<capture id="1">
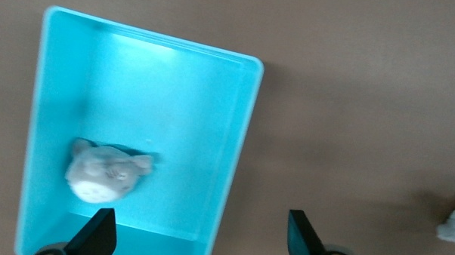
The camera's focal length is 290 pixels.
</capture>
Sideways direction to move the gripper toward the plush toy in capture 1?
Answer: Left
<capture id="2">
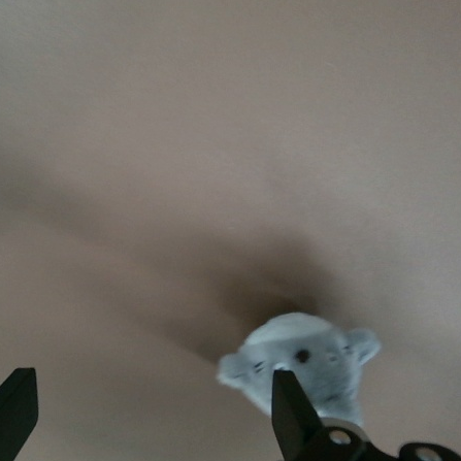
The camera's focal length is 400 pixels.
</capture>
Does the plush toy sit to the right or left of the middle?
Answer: Right
